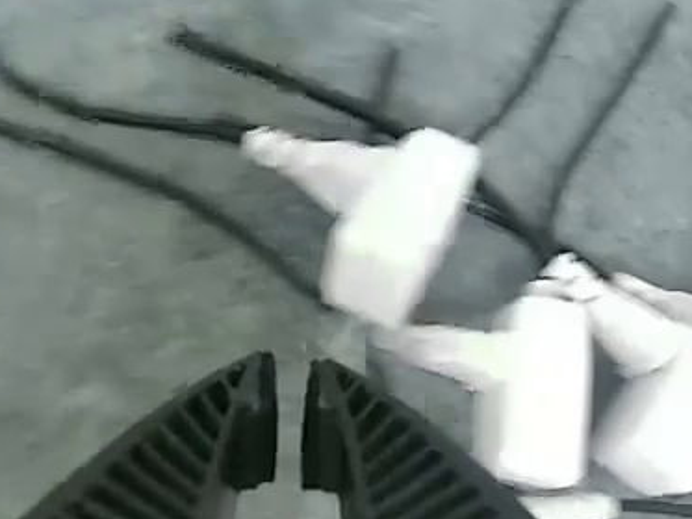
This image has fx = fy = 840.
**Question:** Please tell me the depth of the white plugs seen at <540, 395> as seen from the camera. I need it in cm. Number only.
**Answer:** 21.5

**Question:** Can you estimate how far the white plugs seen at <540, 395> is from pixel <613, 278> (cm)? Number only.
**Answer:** 6.4

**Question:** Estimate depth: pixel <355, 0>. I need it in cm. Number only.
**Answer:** 26.7

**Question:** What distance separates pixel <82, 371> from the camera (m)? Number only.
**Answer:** 0.214

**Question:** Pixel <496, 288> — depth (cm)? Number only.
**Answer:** 25.5

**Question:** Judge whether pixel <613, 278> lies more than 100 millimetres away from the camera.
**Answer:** yes

